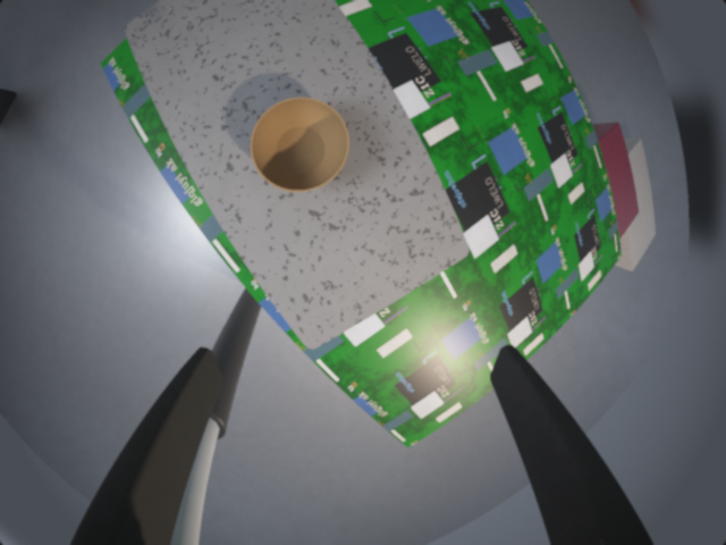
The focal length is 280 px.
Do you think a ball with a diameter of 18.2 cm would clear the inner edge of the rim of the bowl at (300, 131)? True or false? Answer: False
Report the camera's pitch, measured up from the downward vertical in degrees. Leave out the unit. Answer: 20
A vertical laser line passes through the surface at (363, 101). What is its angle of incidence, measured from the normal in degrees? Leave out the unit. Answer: 0
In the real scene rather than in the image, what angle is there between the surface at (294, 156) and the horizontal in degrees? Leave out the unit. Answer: 0
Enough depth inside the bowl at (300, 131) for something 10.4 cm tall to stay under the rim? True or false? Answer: False
